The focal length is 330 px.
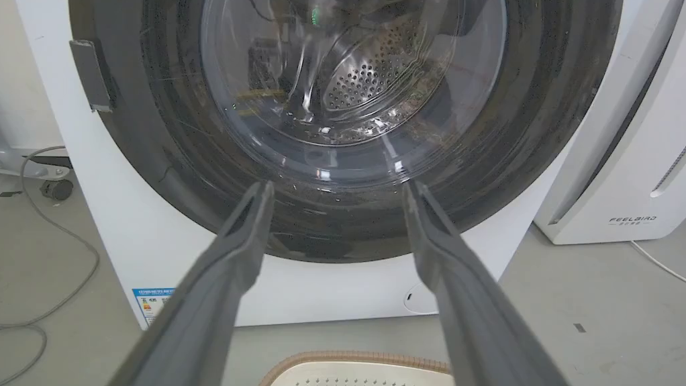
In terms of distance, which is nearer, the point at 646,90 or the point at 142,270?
the point at 142,270

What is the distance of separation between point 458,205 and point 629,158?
53.1cm

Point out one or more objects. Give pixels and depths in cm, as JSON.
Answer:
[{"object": "white FEELBIRD appliance", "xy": [656, 139], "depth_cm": 62.8}, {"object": "door", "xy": [139, 127], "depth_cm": 30.7}, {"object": "small dark handle", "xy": [92, 75], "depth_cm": 26.6}]

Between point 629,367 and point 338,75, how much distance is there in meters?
0.753

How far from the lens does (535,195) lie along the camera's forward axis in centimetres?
46.8

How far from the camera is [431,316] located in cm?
65.6

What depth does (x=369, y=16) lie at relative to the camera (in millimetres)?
346

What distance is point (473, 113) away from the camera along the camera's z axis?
382 mm

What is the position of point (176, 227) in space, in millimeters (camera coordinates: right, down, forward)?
(-215, 44, 423)

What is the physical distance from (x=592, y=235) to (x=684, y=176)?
0.238 m

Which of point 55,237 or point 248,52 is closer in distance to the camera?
point 248,52

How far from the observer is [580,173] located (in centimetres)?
74.2

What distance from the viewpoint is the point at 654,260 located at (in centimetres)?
82.8

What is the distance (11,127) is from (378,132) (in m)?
1.029

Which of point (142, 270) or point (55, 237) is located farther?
point (55, 237)

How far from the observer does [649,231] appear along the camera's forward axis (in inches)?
33.05

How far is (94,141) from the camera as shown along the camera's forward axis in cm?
33.8

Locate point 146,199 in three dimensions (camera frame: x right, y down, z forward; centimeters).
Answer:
(-23.8, 0.7, 39.2)
